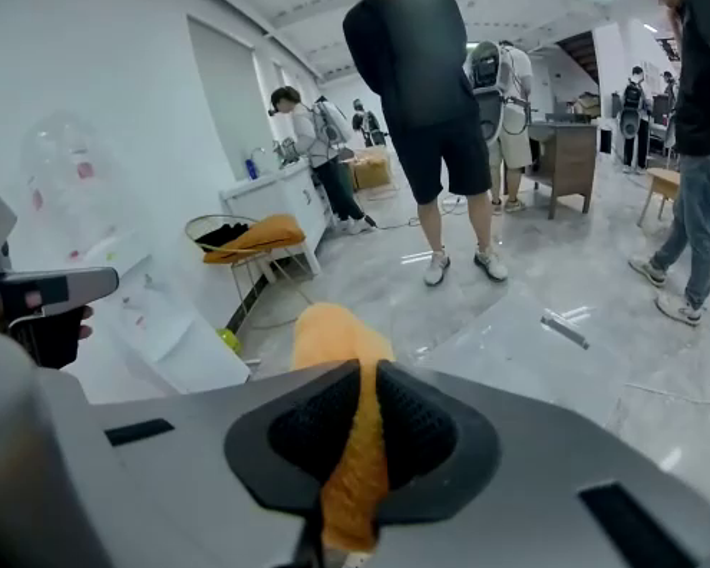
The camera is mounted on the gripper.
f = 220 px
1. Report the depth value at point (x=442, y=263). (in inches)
It's about 49.9 inches away.
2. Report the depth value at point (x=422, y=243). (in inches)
It's about 65.5 inches away.
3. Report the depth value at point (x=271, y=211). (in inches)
It's about 56.5 inches away.
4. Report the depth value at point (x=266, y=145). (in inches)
It's about 87.8 inches away.
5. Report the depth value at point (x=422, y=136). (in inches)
It's about 29.7 inches away.
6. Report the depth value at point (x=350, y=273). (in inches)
It's about 63.0 inches away.
